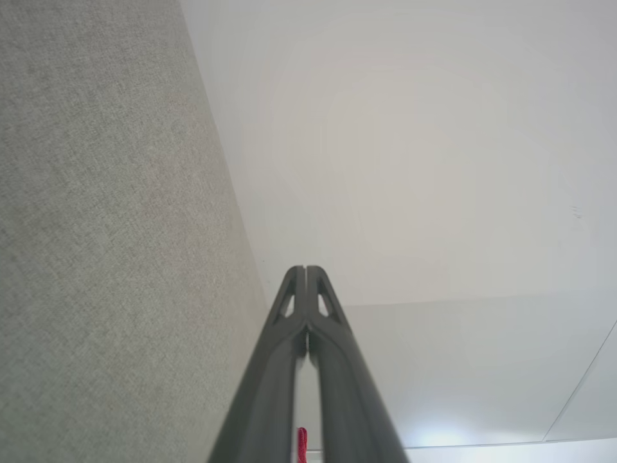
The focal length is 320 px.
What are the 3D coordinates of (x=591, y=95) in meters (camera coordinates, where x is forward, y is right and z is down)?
(0.416, 0.397, -0.190)

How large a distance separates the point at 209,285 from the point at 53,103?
187 millimetres

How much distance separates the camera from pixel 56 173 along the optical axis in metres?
0.149

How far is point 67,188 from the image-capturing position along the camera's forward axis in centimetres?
15.4

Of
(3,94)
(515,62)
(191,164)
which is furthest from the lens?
(515,62)

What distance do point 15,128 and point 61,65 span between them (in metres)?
0.048

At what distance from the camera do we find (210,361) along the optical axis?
11.41 inches

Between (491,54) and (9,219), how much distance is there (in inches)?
20.32

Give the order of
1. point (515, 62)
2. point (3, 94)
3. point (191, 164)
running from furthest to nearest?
point (515, 62) → point (191, 164) → point (3, 94)

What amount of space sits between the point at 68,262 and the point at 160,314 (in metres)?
0.081

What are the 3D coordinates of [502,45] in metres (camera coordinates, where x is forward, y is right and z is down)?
(0.398, 0.257, -0.246)

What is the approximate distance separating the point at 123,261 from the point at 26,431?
9.0 cm

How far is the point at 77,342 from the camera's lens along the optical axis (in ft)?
0.508

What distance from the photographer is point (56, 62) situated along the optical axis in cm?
15.2

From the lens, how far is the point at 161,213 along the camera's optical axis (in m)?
0.229

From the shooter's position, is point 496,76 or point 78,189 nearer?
point 78,189

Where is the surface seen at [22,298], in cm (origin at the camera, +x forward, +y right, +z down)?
(13.1, -12.1, 2.8)

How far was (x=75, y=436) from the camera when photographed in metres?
0.153

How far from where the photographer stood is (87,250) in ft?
0.537

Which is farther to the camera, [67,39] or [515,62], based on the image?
[515,62]

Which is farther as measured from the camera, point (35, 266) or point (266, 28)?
point (266, 28)

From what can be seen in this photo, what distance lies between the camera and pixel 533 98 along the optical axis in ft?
1.400

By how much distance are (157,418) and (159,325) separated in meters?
0.061
